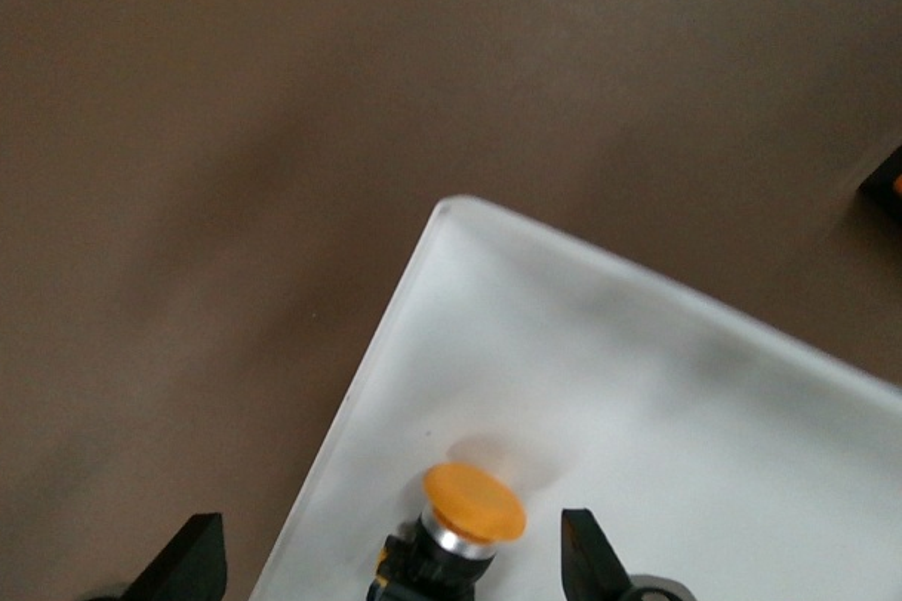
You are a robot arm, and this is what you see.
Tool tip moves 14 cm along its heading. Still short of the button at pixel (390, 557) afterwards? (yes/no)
no

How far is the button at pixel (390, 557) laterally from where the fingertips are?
0.6 cm left

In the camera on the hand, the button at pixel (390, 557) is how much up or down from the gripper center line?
5.3 cm down

